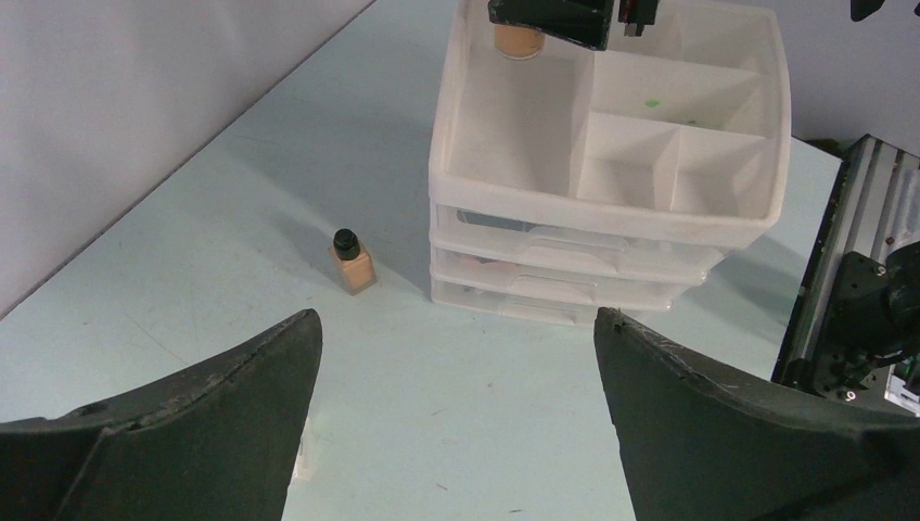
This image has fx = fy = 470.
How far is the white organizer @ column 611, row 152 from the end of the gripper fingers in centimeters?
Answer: 24.0 cm
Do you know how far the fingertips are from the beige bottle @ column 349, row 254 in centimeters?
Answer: 31.3 cm
